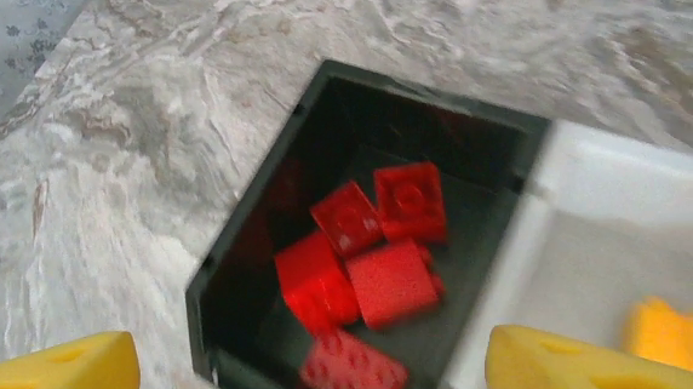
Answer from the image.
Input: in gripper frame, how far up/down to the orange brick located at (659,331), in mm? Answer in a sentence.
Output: Move the gripper 72 millimetres down.
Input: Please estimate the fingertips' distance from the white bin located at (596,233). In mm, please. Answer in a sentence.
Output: The gap is 217 millimetres.
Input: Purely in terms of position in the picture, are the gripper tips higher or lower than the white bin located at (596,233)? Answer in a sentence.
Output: In the picture, the gripper tips appear lower than the white bin located at (596,233).
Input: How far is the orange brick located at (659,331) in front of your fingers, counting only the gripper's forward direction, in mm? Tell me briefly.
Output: Approx. 80 millimetres.
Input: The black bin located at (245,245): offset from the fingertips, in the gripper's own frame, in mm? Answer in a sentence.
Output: Move the gripper 31 millimetres to the left, 62 millimetres down and 130 millimetres forward.
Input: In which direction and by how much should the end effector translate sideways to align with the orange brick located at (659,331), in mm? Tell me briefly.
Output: Maybe 147 millimetres to the right.
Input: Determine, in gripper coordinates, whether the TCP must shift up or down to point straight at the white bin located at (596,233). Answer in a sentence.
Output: For pointing at the white bin located at (596,233), the required vertical shift in the end effector's frame is down.
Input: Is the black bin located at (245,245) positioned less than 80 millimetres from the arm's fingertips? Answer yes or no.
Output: no
